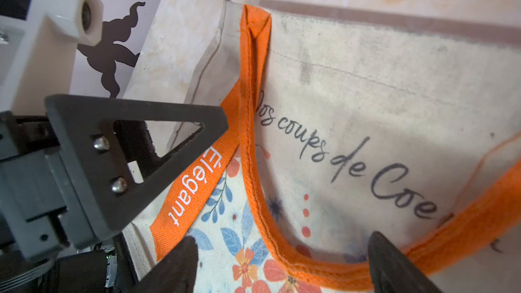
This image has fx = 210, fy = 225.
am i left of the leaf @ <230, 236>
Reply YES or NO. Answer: NO
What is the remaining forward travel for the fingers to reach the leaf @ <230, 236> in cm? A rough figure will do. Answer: 6 centimeters
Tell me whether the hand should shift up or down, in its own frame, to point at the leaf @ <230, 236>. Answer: down
